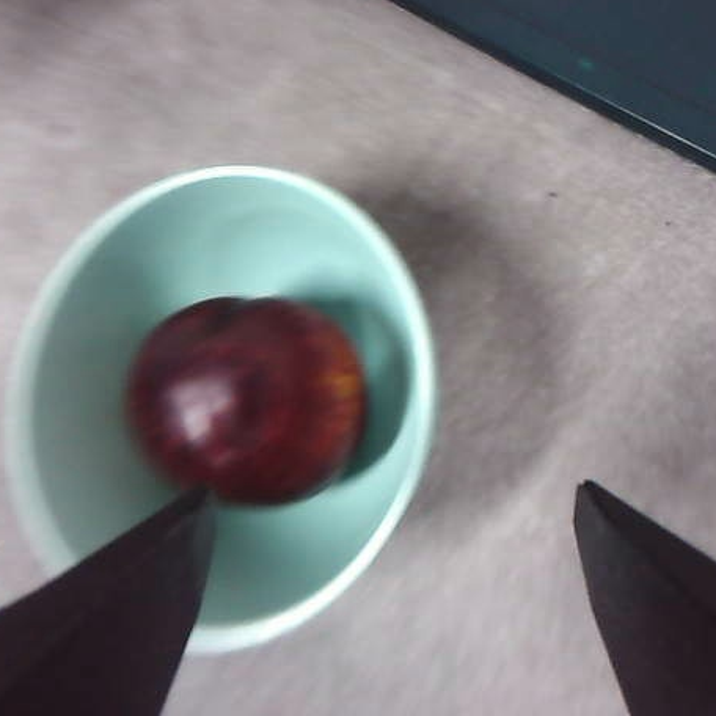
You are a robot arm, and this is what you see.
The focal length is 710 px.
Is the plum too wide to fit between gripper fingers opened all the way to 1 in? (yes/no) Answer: Yes.
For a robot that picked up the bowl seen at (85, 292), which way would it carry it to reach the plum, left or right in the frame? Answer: right
